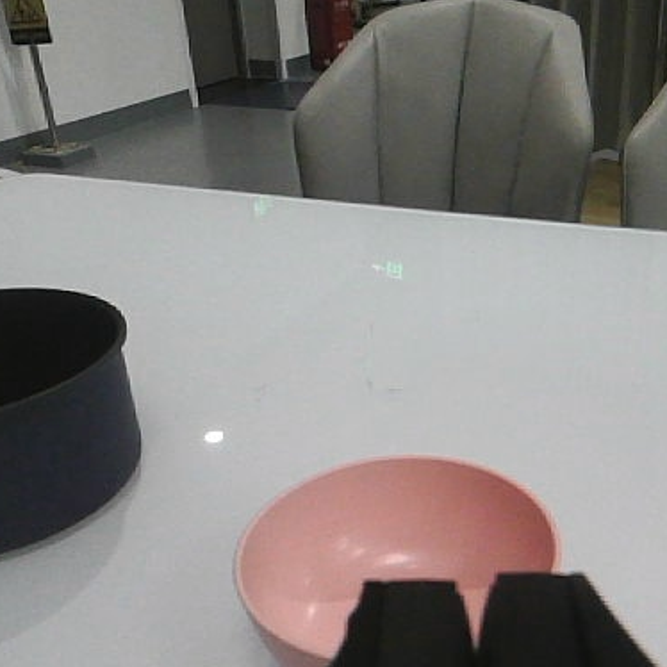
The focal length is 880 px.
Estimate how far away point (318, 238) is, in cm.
88.6
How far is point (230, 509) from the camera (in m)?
0.488
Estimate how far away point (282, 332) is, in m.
0.692
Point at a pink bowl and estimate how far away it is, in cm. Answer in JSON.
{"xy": [391, 518], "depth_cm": 42.6}
